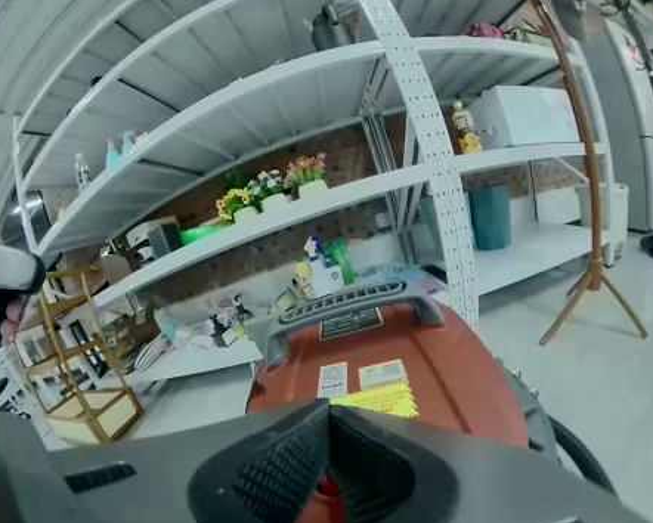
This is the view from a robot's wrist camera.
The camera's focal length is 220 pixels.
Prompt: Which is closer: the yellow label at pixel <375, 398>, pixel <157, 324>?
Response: the yellow label at pixel <375, 398>

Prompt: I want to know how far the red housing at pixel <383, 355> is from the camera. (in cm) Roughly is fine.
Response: 15 centimeters

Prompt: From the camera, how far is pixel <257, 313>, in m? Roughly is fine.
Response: 1.02 meters

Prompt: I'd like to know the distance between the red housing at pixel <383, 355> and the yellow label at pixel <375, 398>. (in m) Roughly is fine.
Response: 0.04 meters

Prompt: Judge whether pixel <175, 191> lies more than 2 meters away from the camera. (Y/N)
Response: N

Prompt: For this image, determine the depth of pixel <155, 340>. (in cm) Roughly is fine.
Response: 100 centimeters

